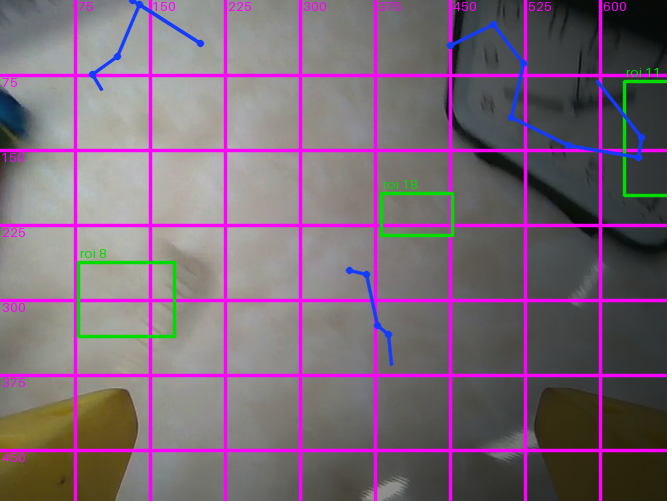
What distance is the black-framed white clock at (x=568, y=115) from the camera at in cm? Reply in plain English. 19.9 centimetres or so.
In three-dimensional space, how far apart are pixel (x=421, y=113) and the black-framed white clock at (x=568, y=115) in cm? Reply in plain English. approx 10.8 centimetres
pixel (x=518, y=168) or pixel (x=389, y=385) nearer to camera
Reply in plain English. Pixel (x=389, y=385) is the nearer one.
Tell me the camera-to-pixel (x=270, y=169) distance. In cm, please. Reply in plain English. Depth: 29.3 centimetres.
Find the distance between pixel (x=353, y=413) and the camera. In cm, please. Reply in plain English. About 20.4 centimetres.
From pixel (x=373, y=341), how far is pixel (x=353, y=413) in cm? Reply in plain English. Looks like 3.8 centimetres.
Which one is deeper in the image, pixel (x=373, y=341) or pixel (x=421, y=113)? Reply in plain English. Pixel (x=421, y=113) is further away.
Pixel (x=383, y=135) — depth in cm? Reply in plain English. Pixel (x=383, y=135) sits about 28.6 centimetres away.
